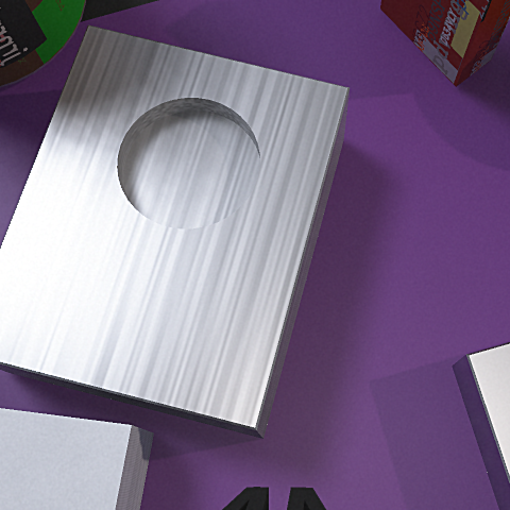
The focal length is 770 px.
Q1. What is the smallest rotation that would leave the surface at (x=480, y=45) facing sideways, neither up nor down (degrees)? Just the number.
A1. 0

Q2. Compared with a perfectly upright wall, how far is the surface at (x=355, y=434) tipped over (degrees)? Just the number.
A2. 90

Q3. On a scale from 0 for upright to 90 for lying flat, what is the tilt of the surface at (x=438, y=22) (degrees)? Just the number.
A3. 0

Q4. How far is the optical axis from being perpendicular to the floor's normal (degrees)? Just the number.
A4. 73

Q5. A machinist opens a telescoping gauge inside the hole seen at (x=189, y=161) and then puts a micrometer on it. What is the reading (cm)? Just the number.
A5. 3.5

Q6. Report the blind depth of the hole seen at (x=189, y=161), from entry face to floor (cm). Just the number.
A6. 0.7

